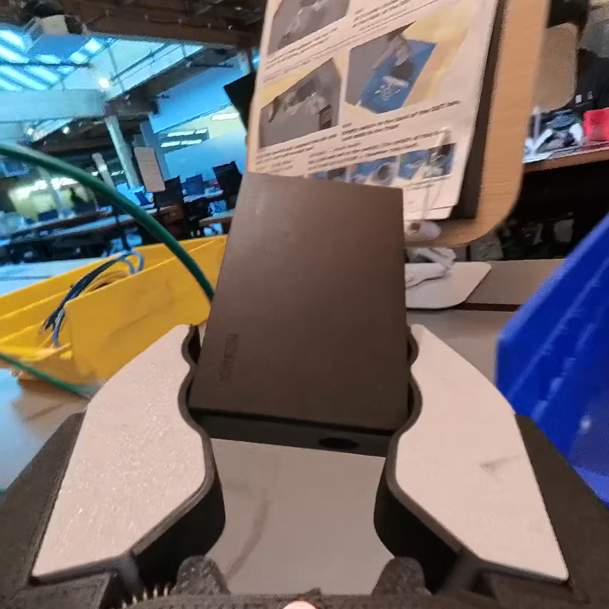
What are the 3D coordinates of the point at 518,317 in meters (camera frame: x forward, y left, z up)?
(0.164, -0.088, -0.006)

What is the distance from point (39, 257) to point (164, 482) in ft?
17.642

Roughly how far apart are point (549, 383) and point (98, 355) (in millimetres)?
416

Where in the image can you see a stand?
(505,117)

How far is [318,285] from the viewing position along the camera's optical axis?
0.109 meters

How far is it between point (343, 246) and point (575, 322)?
0.552 feet

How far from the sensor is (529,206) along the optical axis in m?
1.529

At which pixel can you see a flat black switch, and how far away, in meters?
[308,288], 0.108 meters

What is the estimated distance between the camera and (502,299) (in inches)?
17.36

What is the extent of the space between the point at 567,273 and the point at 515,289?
0.279 metres

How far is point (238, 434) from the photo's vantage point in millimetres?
95

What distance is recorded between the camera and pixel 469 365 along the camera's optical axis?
4.08 inches

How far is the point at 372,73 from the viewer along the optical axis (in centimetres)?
44.8

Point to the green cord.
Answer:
(145,221)

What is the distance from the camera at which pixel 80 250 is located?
3.985 meters

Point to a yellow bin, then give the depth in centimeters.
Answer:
(115, 319), 44.1 centimeters

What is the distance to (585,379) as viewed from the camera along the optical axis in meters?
0.238

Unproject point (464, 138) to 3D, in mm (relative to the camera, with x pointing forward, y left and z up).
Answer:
(378, -144, 146)
